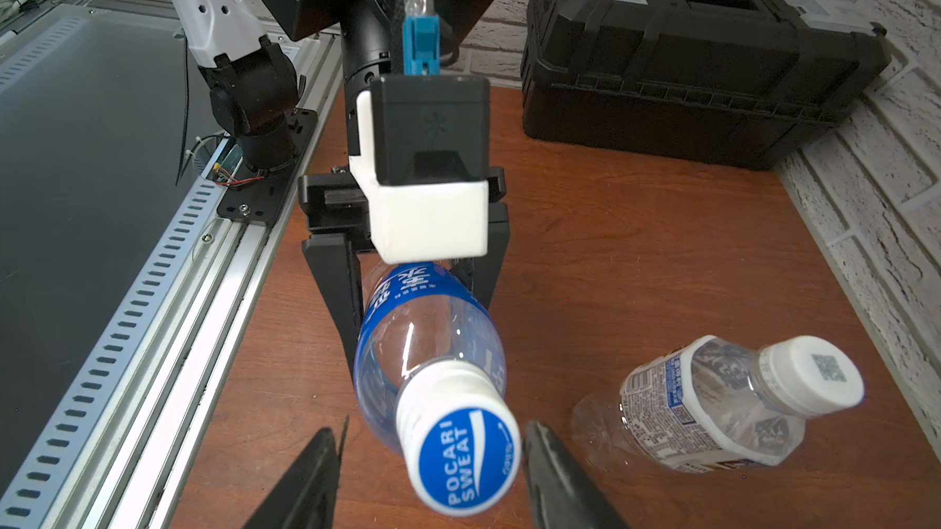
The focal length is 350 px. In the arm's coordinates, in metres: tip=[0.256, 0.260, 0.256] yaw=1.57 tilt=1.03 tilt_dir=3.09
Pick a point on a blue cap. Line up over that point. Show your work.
Blue cap: at (464, 460)
Going straight down, the gripper lands at: (437, 448)
Error right in the image ≈ 0.004 m
Error up in the image ≈ -0.004 m
Image right, in the arm's axes = (cos(yaw), sin(yaw)) = (cos(1.57), sin(1.57)) = (0.001, 1.000)
Image up, in the arm's axes = (-sin(yaw), cos(yaw)) = (-1.000, 0.001)
Move = error right × image right + error up × image up = 0.004 × (0.001, 1.000) + (-0.004) × (-1.000, 0.001) = (0.004, 0.004) m
Goal = tip + move = (0.256, 0.260) + (0.004, 0.004) = (0.260, 0.264) m
Length of the move = √(0.004² + 0.004²) = 0.006 m
Lined up already (within 0.02 m)? 0.006 < 0.02, so yes
